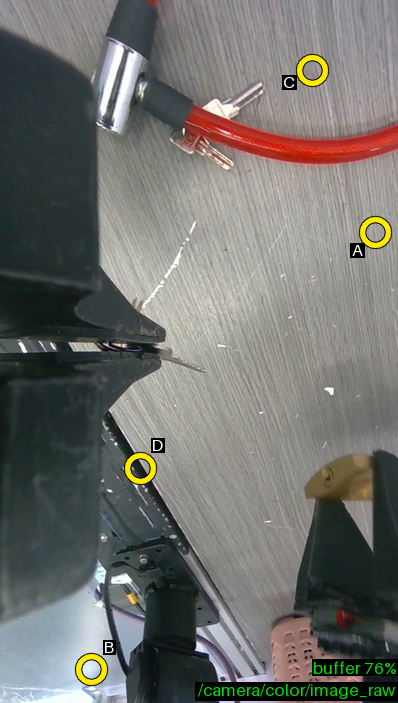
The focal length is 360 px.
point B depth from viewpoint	58.2 centimeters
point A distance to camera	24.6 centimeters
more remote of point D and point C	point D
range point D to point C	34.3 centimeters
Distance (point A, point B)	75.4 centimeters
